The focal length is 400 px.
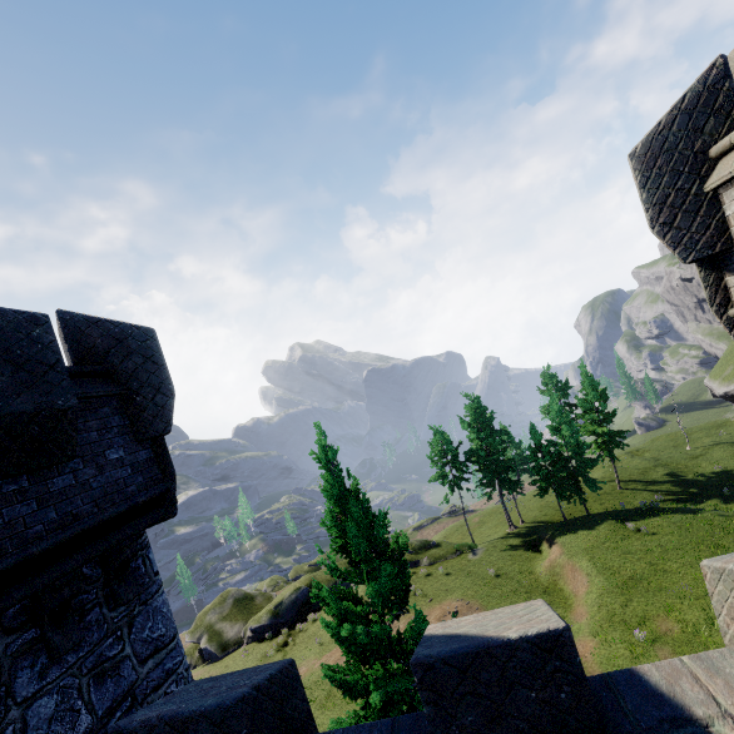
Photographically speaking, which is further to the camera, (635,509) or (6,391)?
(635,509)

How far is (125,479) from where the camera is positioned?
5935 millimetres

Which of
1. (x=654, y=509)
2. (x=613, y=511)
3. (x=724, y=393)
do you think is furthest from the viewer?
(x=724, y=393)

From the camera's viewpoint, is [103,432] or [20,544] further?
[103,432]

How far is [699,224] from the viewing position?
5387mm

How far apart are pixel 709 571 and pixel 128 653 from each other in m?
7.29

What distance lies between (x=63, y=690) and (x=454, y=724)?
4.57 meters

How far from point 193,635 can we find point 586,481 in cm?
4197

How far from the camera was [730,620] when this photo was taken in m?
3.81

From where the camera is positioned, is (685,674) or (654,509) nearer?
(685,674)

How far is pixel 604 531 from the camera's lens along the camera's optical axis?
28.3m

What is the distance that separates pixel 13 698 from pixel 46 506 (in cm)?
193

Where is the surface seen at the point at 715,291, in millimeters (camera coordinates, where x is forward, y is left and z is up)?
(5572, -4912, 1051)

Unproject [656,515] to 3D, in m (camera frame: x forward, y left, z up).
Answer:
(28.28, -21.07, -10.83)

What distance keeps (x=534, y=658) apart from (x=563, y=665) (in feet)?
0.75

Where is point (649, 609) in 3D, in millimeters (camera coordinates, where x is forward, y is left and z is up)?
(20354, -14884, -12791)

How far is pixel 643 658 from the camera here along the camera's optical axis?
17.6m

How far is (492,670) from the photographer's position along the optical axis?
10.5ft

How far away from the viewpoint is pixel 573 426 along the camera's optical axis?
3343cm

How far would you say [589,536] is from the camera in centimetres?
2856

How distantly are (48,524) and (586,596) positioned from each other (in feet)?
93.1

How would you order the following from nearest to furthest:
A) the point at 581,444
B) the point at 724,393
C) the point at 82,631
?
the point at 82,631, the point at 581,444, the point at 724,393

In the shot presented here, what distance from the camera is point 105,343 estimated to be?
6437mm
